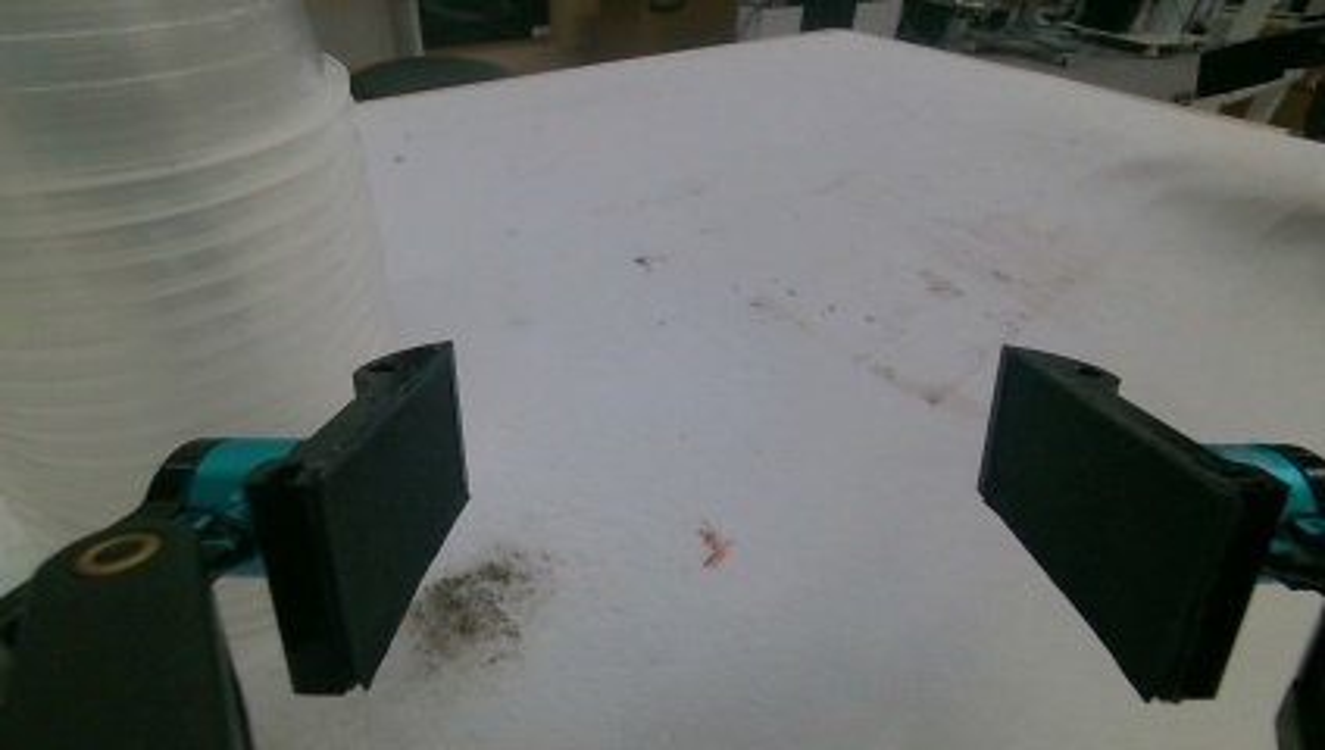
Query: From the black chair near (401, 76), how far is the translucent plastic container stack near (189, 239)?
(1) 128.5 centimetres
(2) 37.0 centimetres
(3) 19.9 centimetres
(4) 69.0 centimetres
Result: 1
